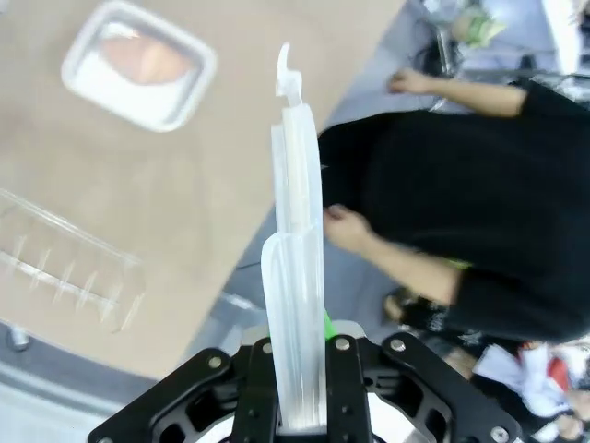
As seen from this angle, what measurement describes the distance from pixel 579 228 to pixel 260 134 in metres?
0.56

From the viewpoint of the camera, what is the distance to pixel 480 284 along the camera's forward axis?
0.53 metres

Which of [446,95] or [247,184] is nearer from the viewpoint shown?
[247,184]

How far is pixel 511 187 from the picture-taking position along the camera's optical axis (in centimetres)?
49.3

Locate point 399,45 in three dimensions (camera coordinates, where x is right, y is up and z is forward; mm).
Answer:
(631, 1100, 1748)

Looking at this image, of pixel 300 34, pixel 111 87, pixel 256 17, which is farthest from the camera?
pixel 300 34

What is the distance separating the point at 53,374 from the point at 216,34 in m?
1.63

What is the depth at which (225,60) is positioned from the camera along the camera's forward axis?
1.577 feet

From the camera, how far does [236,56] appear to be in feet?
1.60

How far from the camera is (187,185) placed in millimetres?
511

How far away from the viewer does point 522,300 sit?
46.7cm

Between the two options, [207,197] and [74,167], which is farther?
[207,197]

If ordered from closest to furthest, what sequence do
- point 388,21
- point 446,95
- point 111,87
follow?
point 111,87
point 388,21
point 446,95

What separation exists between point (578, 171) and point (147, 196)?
70.4 centimetres

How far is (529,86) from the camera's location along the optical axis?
552 mm

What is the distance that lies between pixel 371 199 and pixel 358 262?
4.582ft

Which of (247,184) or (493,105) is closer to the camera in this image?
(247,184)

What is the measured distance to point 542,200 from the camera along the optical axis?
450mm

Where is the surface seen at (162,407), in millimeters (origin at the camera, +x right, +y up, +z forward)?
(-36, -49, 78)

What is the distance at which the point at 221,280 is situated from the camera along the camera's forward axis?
1.935ft

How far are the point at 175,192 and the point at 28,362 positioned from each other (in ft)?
4.63

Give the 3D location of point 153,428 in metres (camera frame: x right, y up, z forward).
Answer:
(-0.037, -0.052, 0.071)

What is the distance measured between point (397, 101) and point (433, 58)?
49.1 cm
